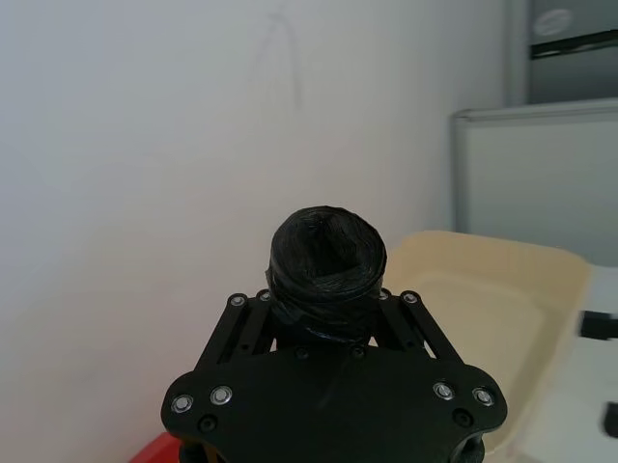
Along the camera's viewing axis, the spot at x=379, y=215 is 64 cm out.
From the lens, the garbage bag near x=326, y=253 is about 14 cm away.
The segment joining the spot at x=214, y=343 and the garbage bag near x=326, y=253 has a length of 5 cm.
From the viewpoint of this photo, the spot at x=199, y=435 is 9 cm away.
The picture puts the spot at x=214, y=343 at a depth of 13 cm.
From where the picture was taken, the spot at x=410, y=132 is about 66 cm away.
